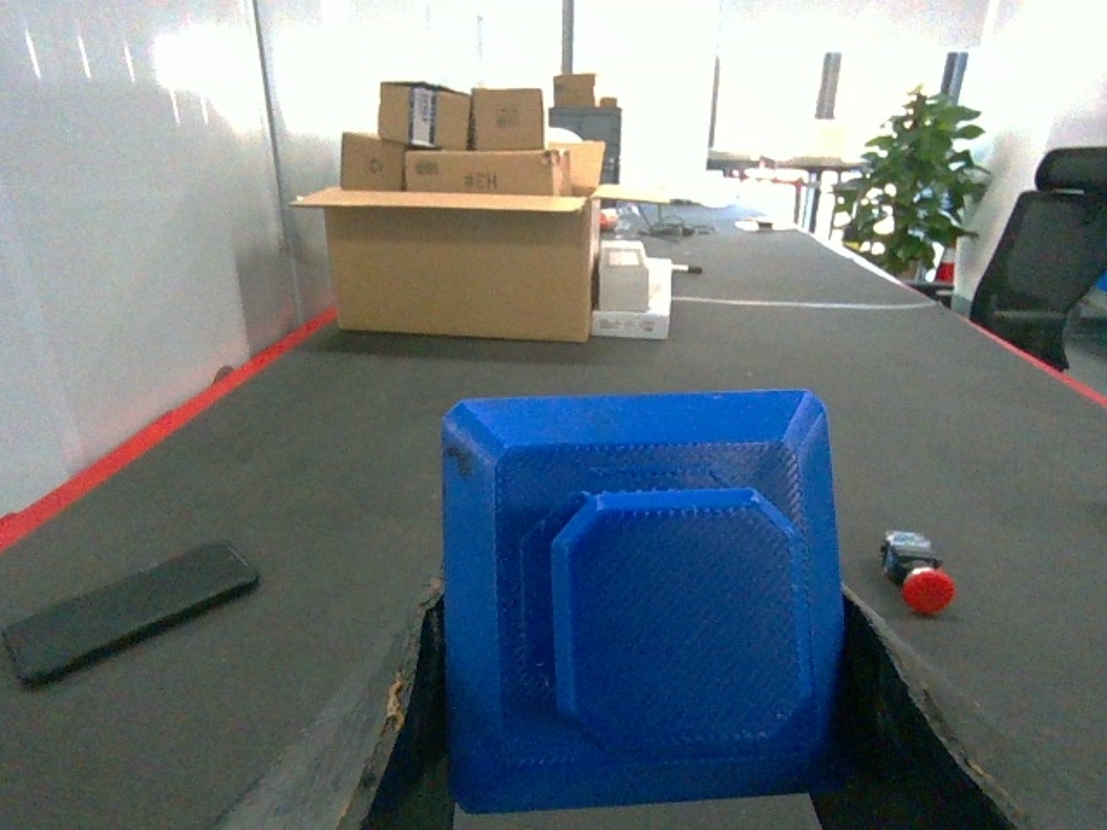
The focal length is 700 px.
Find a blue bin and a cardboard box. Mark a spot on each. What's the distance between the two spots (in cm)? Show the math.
Blue bin: at (644, 583), depth ≈ 7.0 cm
Cardboard box: at (421, 113), depth ≈ 116.8 cm
Gap in the image plane ≈ 60.5 cm
Depth gap = 116.8 − 7.0 = 109.8 cm
Distance = √(gap in the image plane² + depth gap²) = √(60.5² + 109.8²) = 125.4 cm
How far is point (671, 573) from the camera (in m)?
0.07
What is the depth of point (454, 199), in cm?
109.2
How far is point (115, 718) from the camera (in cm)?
46.9
